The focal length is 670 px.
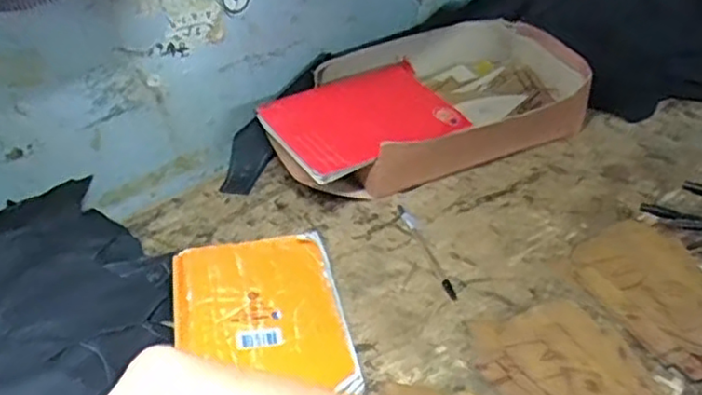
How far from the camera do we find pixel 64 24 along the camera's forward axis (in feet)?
2.002

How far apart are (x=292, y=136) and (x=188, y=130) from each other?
12.5 cm

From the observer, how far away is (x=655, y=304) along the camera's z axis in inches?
23.06

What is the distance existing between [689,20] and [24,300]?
0.920 m

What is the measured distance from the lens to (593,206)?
0.702m

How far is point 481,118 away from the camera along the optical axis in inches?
30.43

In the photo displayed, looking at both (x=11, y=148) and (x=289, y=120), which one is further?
(x=289, y=120)

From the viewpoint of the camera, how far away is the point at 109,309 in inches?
23.88

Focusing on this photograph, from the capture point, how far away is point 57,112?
25.40 inches

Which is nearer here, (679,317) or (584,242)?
(679,317)

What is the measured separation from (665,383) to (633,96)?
1.404 ft

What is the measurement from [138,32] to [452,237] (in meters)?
0.374

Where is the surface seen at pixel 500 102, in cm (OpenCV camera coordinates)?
(17.5, -11.2, 78.2)

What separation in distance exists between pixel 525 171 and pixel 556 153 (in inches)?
2.09

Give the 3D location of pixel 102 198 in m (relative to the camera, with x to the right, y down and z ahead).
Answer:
(-0.267, 0.002, 0.719)

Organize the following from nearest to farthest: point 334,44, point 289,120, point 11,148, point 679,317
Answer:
1. point 679,317
2. point 11,148
3. point 289,120
4. point 334,44

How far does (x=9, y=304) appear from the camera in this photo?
1.929 ft

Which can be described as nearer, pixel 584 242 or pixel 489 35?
pixel 584 242

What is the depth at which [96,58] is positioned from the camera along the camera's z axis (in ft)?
2.108

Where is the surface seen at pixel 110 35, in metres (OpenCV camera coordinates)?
(-0.231, -0.155, 0.640)

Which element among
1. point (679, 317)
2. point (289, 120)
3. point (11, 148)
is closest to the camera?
point (679, 317)

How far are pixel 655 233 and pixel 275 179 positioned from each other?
1.331 feet

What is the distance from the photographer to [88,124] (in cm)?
67.1
